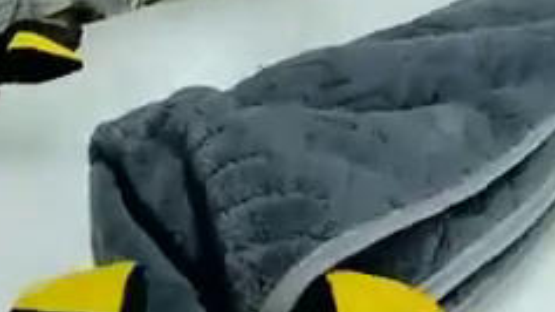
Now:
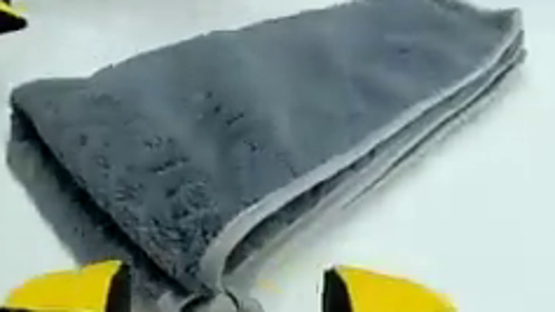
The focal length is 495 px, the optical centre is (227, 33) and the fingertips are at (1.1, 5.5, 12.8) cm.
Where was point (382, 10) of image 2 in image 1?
[509, 0]
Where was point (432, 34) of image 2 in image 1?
out of view
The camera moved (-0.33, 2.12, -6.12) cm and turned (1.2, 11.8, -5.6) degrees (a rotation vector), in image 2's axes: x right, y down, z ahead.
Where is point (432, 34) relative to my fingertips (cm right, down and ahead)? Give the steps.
Match in image 1: out of view, so can't triangulate
Estimated depth ≈ 32.4 cm
Right of the camera ≈ 14.2 cm
Down from the camera ≈ 0.0 cm
Offset = (right, down, depth) - fingertips = (14.2, 0.0, 32.4) - (1.1, 5.5, 12.8) = (13.1, -5.5, 19.6) cm
Would the fingertips close on that exact spot? no
